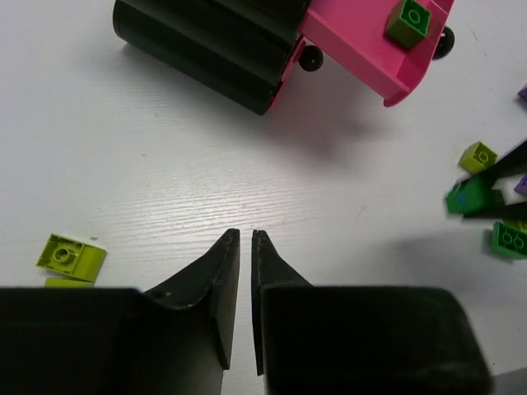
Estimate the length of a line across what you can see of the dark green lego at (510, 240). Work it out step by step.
Physical size ≈ 3.8 cm
Edges: (508, 257), (512, 227)
Size in the image = sqrt((512 - 508)^2 + (257 - 227)^2) = 30 px
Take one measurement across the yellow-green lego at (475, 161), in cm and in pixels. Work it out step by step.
Physical size ≈ 4.0 cm
Edges: (468, 171), (487, 146)
Size in the image = sqrt((487 - 468)^2 + (171 - 146)^2) = 31 px
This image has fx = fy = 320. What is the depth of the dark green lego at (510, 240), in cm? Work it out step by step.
Depth = focal length * physical size / size in the image = 320 * 3.8 / 30 = 40.5 cm
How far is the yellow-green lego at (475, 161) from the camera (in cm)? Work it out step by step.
Depth = focal length * physical size / size in the image = 320 * 4.0 / 31 = 41.3 cm
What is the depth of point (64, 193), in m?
0.33
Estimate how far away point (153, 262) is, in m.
0.33
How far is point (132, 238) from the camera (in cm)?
33.0
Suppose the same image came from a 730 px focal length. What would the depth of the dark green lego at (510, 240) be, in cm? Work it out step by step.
Depth = focal length * physical size / size in the image = 730 * 3.8 / 30 = 92.5 cm
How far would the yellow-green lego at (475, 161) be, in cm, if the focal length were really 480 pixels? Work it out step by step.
Depth = focal length * physical size / size in the image = 480 * 4.0 / 31 = 61.9 cm
